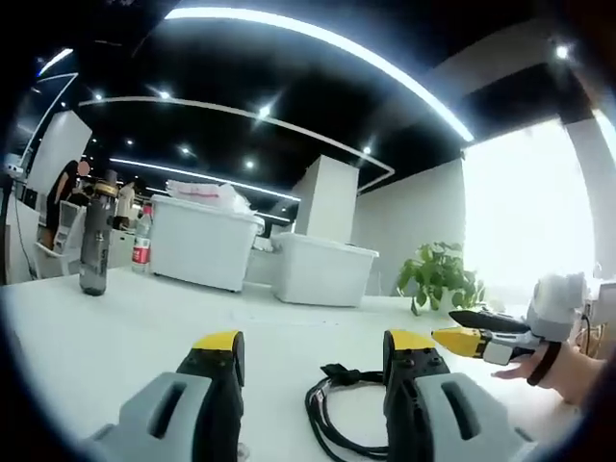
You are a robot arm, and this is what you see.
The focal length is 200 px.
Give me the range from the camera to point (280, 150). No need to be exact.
3.7 m.
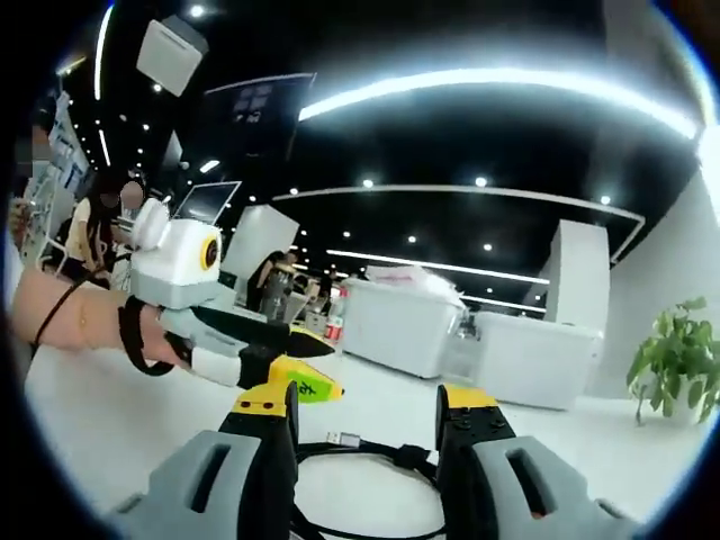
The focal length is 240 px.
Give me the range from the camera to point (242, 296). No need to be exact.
4.3 m.
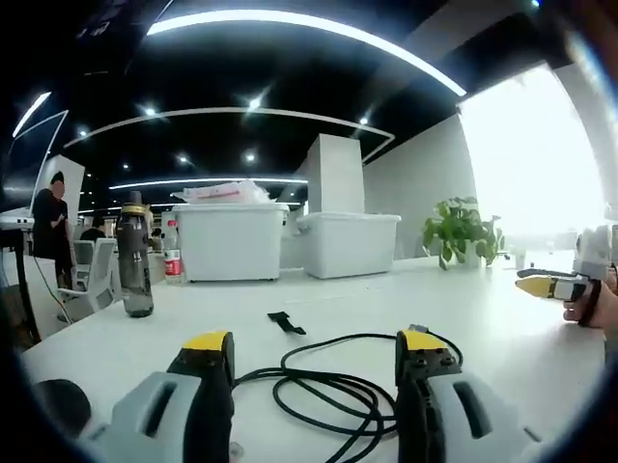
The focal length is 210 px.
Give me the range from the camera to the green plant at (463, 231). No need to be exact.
0.7 m.
